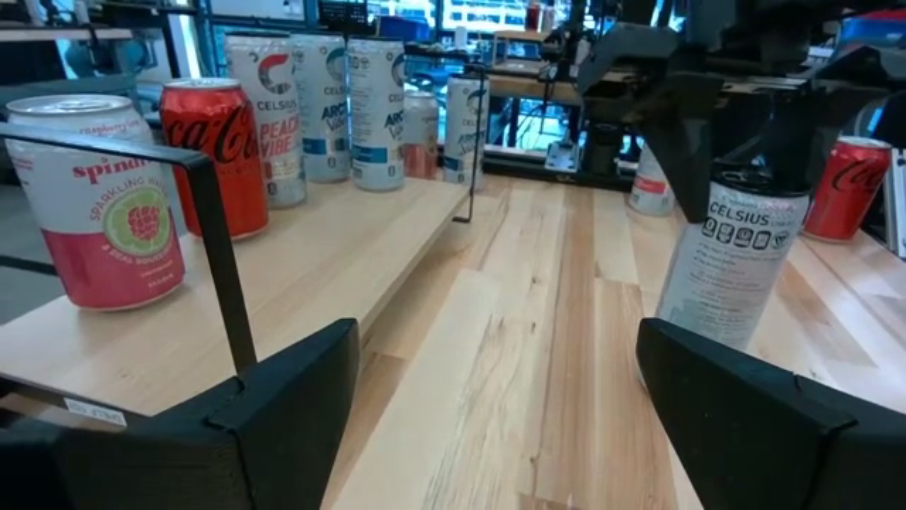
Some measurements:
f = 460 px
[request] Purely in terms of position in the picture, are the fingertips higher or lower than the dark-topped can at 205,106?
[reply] In the picture, the fingertips appear lower than the dark-topped can at 205,106.
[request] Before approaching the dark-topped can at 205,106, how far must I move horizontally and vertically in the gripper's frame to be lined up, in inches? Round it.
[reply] The sideways and vertical offset from the gripper's axis to the dark-topped can at 205,106 is 8 inches left and 2 inches up.
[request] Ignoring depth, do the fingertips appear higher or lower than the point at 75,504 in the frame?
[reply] The fingertips are higher in the frame.
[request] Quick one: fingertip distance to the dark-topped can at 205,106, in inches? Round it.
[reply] The gap is 13 inches.
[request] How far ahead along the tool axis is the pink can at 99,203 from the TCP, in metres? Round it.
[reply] About 0.14 metres, forward only.
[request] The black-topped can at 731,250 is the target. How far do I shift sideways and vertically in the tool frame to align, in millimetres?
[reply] The gripper should go 141 millimetres right and 25 millimetres down.
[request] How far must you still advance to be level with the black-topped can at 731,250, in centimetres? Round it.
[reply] Around 14 centimetres to go.
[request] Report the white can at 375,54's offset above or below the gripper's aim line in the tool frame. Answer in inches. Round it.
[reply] For the arm to point straight at the white can at 375,54, its up/down shift in the end effector's frame is 4 inches up.
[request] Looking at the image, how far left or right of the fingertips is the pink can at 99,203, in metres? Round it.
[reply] 0.20 metres left, more or less.
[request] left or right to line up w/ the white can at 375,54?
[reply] Pretty sure it's left.
